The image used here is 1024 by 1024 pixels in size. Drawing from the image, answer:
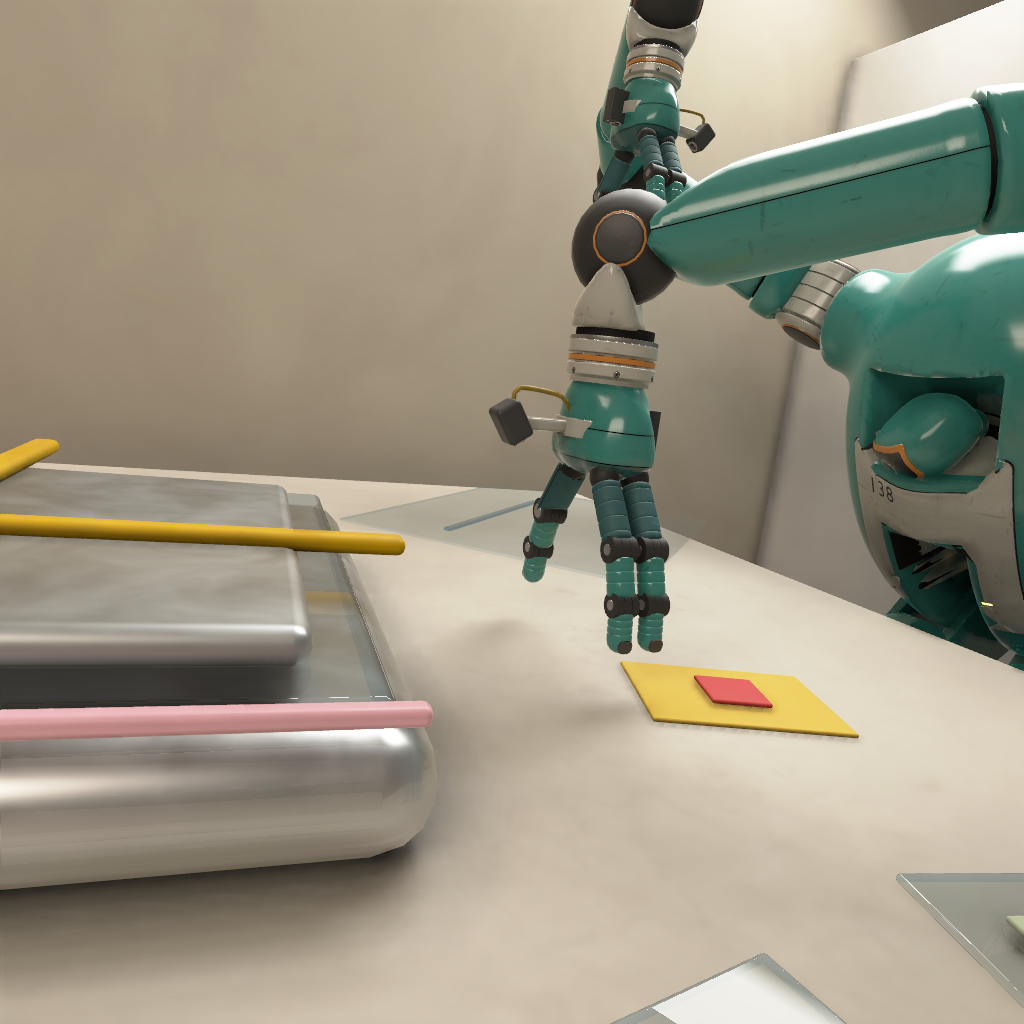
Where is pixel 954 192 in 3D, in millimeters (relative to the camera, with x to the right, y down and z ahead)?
(242, -174, 414)

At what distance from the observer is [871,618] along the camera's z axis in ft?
2.45

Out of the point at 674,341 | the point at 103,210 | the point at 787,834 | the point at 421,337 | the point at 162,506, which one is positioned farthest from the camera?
the point at 674,341

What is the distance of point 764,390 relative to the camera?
1631 mm

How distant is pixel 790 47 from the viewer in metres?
1.48

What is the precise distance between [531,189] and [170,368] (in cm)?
67.6

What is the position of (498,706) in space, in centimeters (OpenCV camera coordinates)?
(-0.8, 11.4, 44.4)

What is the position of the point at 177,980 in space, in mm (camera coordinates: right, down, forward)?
(-101, 141, 228)

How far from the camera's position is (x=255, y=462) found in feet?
4.05

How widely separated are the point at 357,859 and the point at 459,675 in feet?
0.63

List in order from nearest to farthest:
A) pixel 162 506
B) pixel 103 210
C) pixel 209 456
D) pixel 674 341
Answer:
pixel 162 506 < pixel 103 210 < pixel 209 456 < pixel 674 341

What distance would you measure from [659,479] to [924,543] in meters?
0.67

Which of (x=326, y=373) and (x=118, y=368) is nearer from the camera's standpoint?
(x=118, y=368)

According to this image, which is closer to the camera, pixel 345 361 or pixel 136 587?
pixel 136 587

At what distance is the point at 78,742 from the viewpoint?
0.25m

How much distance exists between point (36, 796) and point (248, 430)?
104.3 cm

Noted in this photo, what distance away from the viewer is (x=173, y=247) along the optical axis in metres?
1.12

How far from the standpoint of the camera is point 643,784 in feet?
1.24

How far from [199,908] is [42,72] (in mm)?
1172

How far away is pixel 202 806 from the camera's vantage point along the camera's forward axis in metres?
0.25

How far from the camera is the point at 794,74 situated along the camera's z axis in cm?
149.3

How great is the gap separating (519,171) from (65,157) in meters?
0.69

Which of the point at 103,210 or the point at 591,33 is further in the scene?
the point at 591,33
